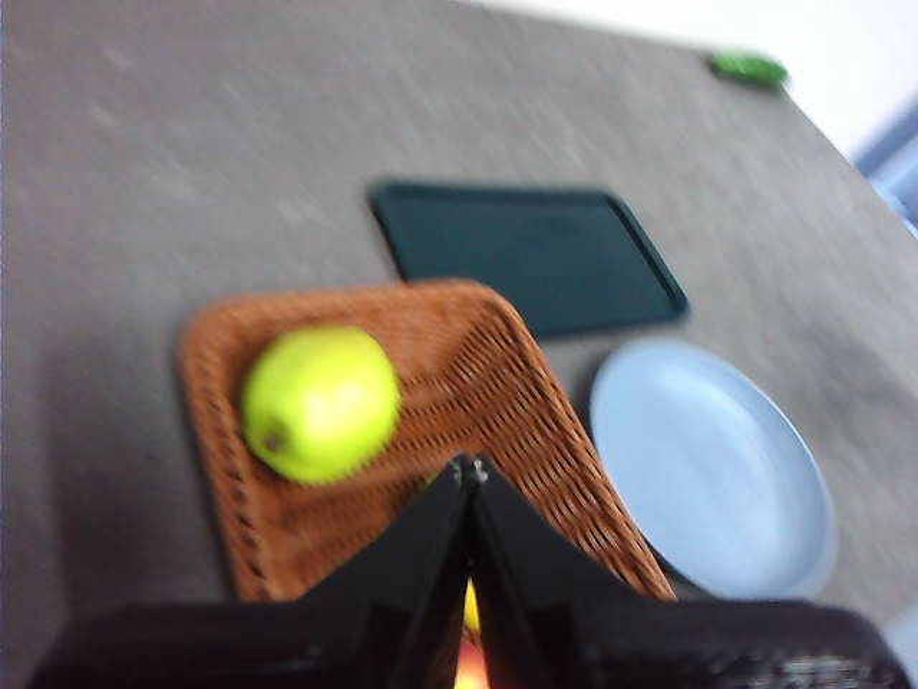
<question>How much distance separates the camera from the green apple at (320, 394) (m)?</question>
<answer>0.296 m</answer>
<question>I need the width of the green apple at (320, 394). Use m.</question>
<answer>0.075 m</answer>
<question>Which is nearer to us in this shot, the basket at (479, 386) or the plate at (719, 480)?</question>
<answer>the basket</answer>
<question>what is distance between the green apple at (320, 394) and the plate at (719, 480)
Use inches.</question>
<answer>12.7 in</answer>
